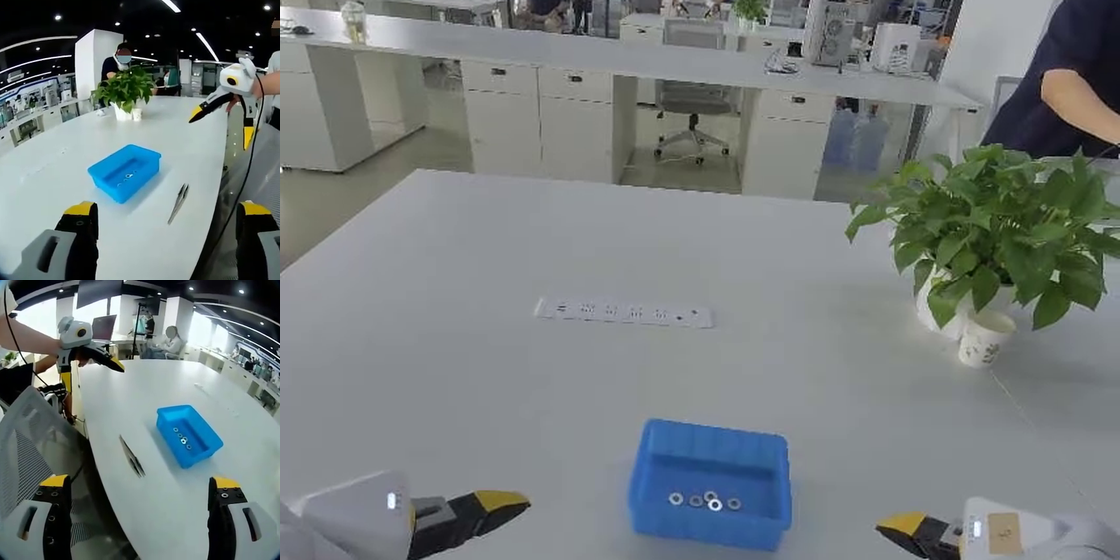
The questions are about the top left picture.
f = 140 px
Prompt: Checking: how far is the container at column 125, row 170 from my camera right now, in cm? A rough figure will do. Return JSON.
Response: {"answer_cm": 38}

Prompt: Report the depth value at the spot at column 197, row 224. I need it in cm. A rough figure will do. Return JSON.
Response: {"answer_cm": 20}

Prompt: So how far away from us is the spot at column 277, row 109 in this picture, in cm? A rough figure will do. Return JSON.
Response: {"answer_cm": 44}

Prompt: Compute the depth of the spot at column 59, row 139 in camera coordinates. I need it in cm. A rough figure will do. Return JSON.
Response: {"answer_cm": 69}

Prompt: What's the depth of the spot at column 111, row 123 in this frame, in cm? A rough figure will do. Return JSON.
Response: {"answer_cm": 82}

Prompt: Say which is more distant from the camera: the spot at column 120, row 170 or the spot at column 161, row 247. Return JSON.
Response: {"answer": "spot at column 120, row 170"}

